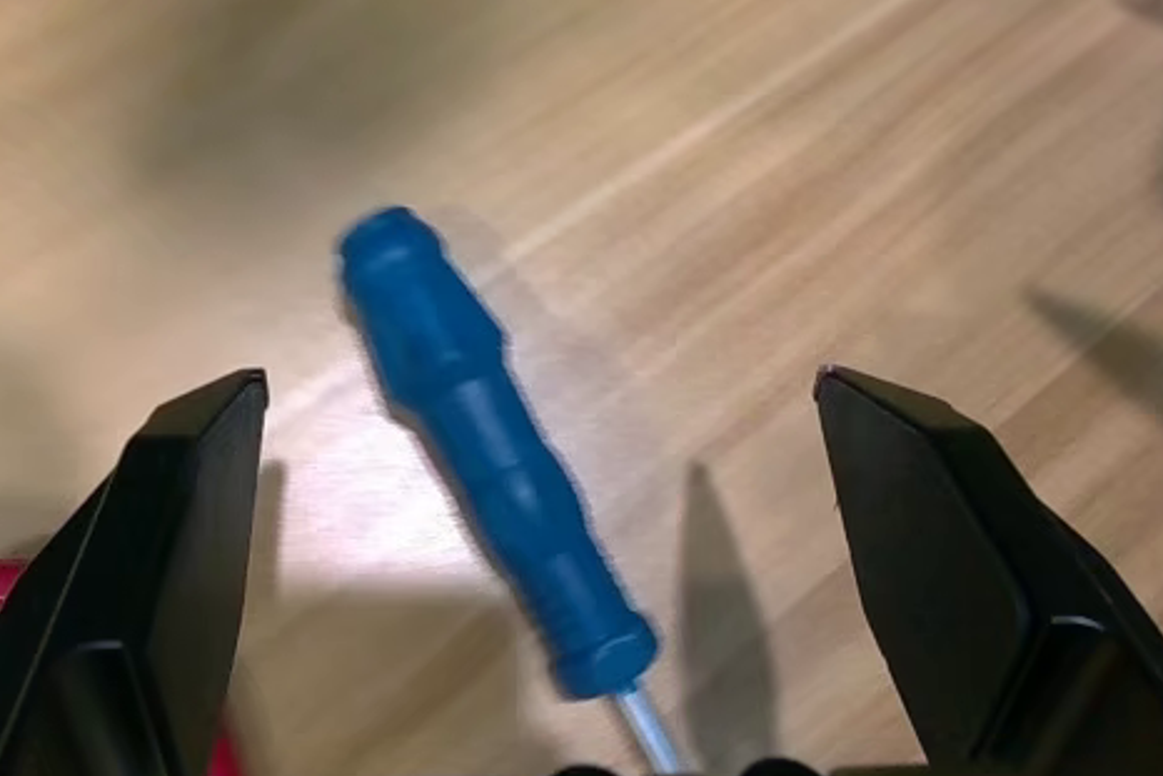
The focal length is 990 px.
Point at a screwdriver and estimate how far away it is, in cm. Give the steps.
Pixel: (435, 343)
Edges: (372, 218), (608, 694)
Size in pixels = √((608 − 372)² + (694 − 218)²) = 531 px
True size ≈ 8.3 cm
Distance = focal length × true size / size in pixels = 990 × 8.3 / 531 = 15.5 cm
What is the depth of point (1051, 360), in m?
0.185
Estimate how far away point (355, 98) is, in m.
0.182
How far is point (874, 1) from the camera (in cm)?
19.8
